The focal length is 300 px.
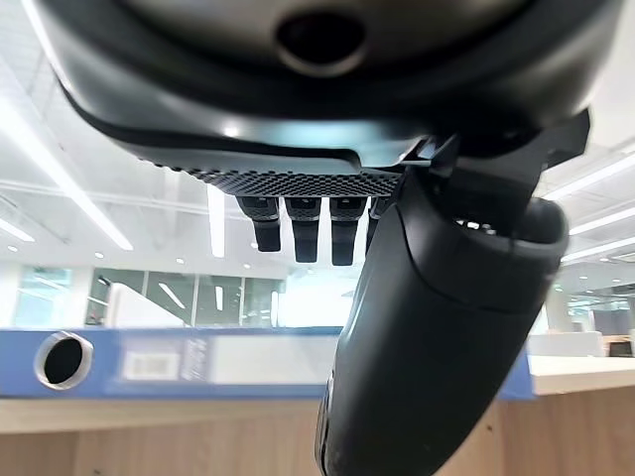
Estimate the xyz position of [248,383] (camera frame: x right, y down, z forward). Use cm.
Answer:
(-4.2, 6.7, 15.0)

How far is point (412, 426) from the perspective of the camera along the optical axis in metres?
0.067

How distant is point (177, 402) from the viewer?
0.525ft

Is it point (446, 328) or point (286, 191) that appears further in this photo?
point (286, 191)

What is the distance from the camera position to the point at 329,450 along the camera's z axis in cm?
8.3

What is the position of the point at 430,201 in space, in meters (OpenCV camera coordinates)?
(0.017, -0.008, 0.052)

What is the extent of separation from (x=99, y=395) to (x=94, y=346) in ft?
0.080

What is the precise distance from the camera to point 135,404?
0.527 ft

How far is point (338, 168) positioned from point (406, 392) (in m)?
0.049

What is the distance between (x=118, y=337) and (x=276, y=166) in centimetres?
14.4

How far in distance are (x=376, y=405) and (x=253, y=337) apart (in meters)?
0.096

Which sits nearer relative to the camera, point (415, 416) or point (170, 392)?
point (415, 416)

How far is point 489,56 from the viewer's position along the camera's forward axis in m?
0.041

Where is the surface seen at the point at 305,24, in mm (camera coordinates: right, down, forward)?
(-4, -29, 39)

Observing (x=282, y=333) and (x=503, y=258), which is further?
(x=282, y=333)

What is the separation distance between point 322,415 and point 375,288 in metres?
0.049

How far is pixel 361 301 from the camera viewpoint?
0.067 meters

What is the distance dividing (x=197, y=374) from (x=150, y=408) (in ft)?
0.128

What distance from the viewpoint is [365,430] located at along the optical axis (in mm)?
71

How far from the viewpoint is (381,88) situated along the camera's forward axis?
0.045 meters

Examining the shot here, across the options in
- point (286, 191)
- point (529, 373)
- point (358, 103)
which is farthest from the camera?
point (529, 373)

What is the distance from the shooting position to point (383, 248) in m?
0.060

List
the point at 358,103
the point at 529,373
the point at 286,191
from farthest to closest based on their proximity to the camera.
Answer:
the point at 529,373 → the point at 286,191 → the point at 358,103
